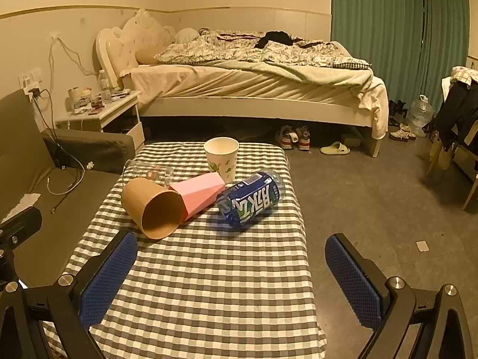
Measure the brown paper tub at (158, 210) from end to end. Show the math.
True size ≈ 11.4 cm
Edge pixels: (133, 178), (174, 230)
Apparent size = √((174 - 133)² + (230 - 178)²) = 66 px
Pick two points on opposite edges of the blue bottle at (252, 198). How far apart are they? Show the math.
True size ≈ 6.2 cm
Edge pixels: (241, 181), (262, 212)
Apparent size = √((262 - 241)² + (212 - 181)²) = 37 px
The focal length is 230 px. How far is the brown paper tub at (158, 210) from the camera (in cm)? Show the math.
Depth = focal length × true size / apparent size = 230 × 11.4 / 66 = 39.7 cm
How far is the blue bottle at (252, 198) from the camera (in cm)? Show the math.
Depth = focal length × true size / apparent size = 230 × 6.2 / 37 = 38.5 cm
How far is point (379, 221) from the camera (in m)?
1.002
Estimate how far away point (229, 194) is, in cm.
35.2
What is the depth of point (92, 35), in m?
1.199
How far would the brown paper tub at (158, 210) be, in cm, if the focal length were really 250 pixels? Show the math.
Depth = focal length × true size / apparent size = 250 × 11.4 / 66 = 43.2 cm
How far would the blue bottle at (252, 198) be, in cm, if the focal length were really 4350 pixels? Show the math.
Depth = focal length × true size / apparent size = 4350 × 6.2 / 37 = 728.9 cm
